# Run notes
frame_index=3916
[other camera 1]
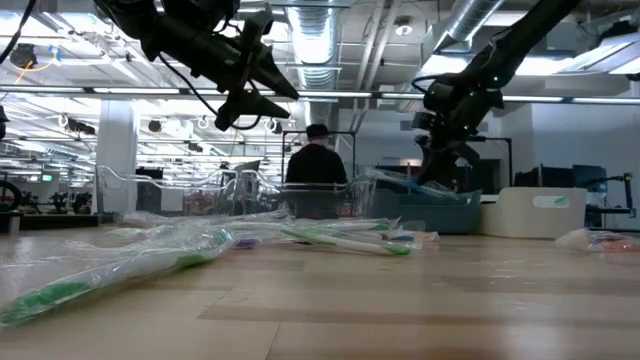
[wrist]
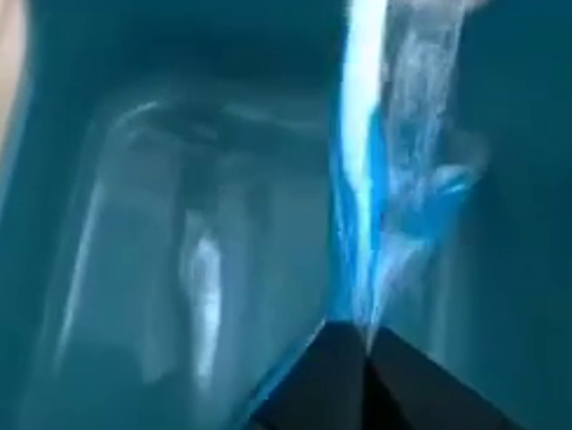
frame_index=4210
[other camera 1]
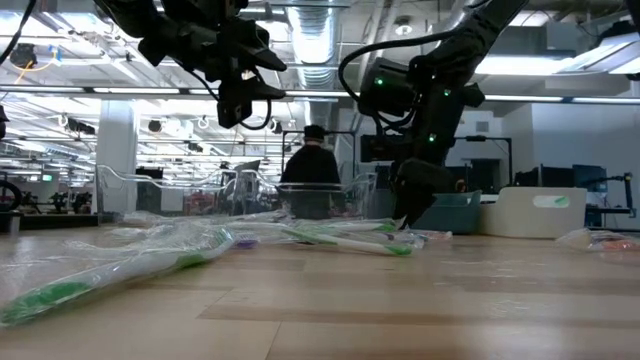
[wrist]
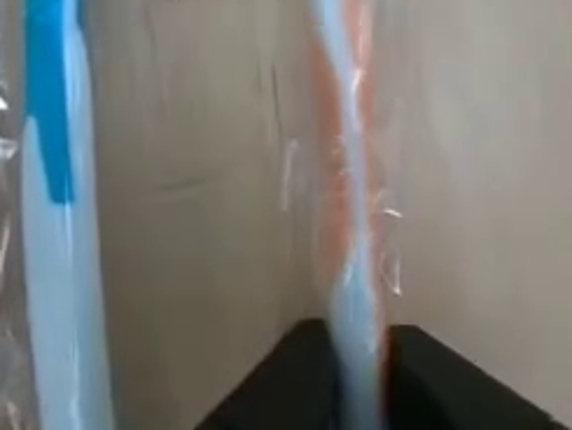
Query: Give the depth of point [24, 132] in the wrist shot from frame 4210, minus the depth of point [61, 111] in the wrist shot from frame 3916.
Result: -77 millimeters.
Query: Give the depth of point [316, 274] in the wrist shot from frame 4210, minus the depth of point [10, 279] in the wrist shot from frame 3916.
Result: -57 millimeters.
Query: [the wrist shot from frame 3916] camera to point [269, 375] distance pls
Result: 196 millimeters.
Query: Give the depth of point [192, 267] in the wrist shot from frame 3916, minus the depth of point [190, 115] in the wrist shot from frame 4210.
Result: 101 millimeters.
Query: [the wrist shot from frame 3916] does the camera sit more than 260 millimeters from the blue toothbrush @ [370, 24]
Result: Nope.
